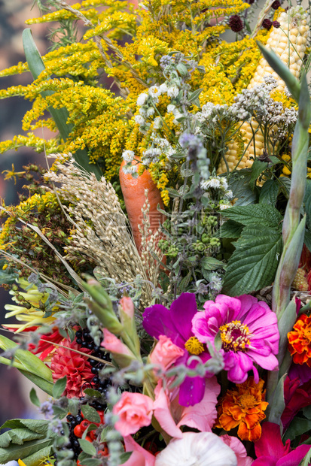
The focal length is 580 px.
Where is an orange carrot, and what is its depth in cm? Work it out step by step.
Pixel: (139, 201)
Endpoints: (132, 162), (139, 252)
Size in pixels = sqrt((139 - 132)^2 + (252 - 162)^2) = 90 px
Physical size ≈ 8.6 cm
Depth = focal length * physical size / size in pixels = 580 * 8.6 / 90 = 55.4 cm
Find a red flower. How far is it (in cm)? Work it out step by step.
Pixel: (71, 367)
Endpoints: (65, 339), (78, 397)
Size in pixels = sqrt((78 - 65)^2 + (397 - 339)^2) = 59 px
Physical size ≈ 5.0 cm
Depth = focal length * physical size / size in pixels = 580 * 5.0 / 59 = 49.2 cm
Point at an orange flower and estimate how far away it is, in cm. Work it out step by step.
Pixel: (243, 410)
Endpoints: (239, 437), (251, 376)
Size in pixels = sqrt((251 - 239)^2 + (437 - 376)^2) = 62 px
Physical size ≈ 4.5 cm
Depth = focal length * physical size / size in pixels = 580 * 4.5 / 62 = 42.1 cm
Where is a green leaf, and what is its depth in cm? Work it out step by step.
Pixel: (253, 260)
Endpoints: (233, 295), (267, 206)
Size in pixels = sqrt((267 - 233)^2 + (295 - 206)^2) = 95 px
Physical size ≈ 7.4 cm
Depth = focal length * physical size / size in pixels = 580 * 7.4 / 95 = 45.2 cm
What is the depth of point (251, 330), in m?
0.421
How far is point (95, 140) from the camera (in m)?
0.550
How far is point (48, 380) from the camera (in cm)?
50.4
